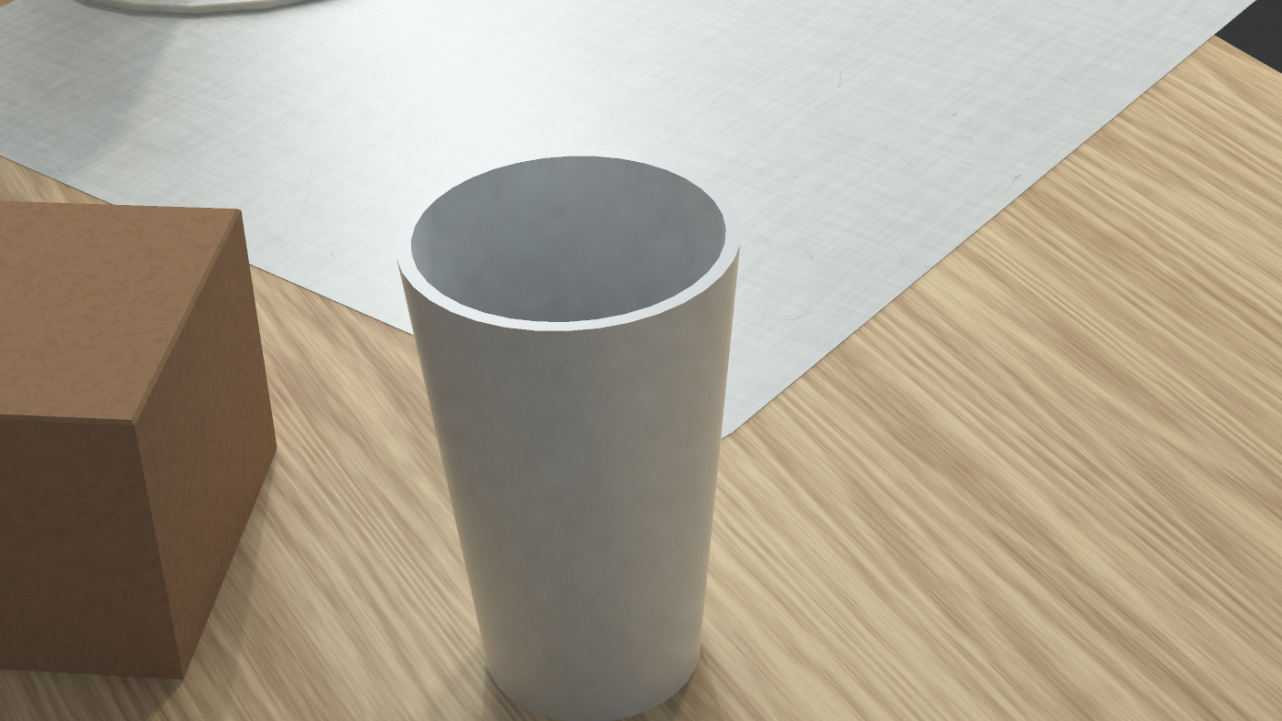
Input: what's the real distance the cup near (578, 412) to point (732, 51)
Use mm.
Output: The distance is about 332 millimetres.
Input: Which has the larger depth value, the cup near (578, 412) or point (185, 274)?
Output: Farther: point (185, 274)
Input: is the camera less than 200 millimetres away from point (624, 519)
Yes or no?
Output: no
